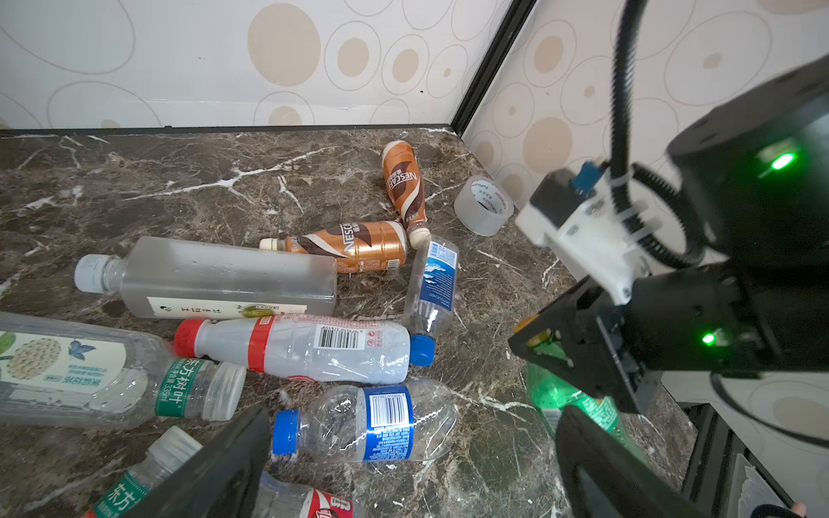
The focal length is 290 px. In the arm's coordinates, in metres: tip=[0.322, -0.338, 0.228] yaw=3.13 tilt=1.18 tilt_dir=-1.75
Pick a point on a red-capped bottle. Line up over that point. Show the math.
Red-capped bottle: pixel (295, 345)
Where the gripper would land: (312, 479)
Gap right in the picture ~ -0.038 m
Gap up in the picture ~ 0.086 m
Picture right, in the arm's axes = (cos(yaw), sin(yaw)) = (cos(3.13), sin(3.13)) = (-1.000, 0.012)
Picture up, in the arm's axes = (-sin(yaw), cos(yaw)) = (-0.012, -1.000)
Move = gap right * picture right + gap up * picture up = -0.038 * (-1.000, 0.012) + 0.086 * (-0.012, -1.000) = (0.037, -0.086) m
New position = tip + move = (0.322, -0.338) + (0.037, -0.086) = (0.359, -0.424) m
Distance to move = sqrt(0.037**2 + (-0.086)**2) = 0.094 m
Lined up already (within 0.02 m)? 0.094 >= 0.02, so no
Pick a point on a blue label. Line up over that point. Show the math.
Blue label: pixel (371, 423)
Where the gripper would land: (312, 479)
Gap right in the picture ~ 0.034 m
Gap up in the picture ~ 0.032 m
Picture right, in the arm's axes = (cos(yaw), sin(yaw)) = (cos(3.13), sin(3.13)) = (-1.000, 0.012)
Picture up, in the arm's axes = (-sin(yaw), cos(yaw)) = (-0.012, -1.000)
Move = gap right * picture right + gap up * picture up = 0.034 * (-1.000, 0.012) + 0.032 * (-0.012, -1.000) = (-0.034, -0.032) m
New position = tip + move = (0.322, -0.338) + (-0.034, -0.032) = (0.288, -0.370) m
Distance to move = sqrt((-0.034)**2 + (-0.032)**2) = 0.047 m
Lined up already (within 0.02 m)? 0.047 >= 0.02, so no
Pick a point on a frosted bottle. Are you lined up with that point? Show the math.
Frosted bottle: pixel (215, 278)
Where the gripper would land: (312, 479)
Gap right in the picture ~ -0.118 m
Gap up in the picture ~ 0.131 m
Picture right, in the arm's axes = (cos(yaw), sin(yaw)) = (cos(3.13), sin(3.13)) = (-1.000, 0.012)
Picture up, in the arm's axes = (-sin(yaw), cos(yaw)) = (-0.012, -1.000)
Move = gap right * picture right + gap up * picture up = -0.118 * (-1.000, 0.012) + 0.131 * (-0.012, -1.000) = (0.116, -0.132) m
New position = tip + move = (0.322, -0.338) + (0.116, -0.132) = (0.438, -0.470) m
Distance to move = sqrt(0.116**2 + (-0.132)**2) = 0.176 m
Lined up (within 0.02 m)? 0.176 >= 0.02, so no
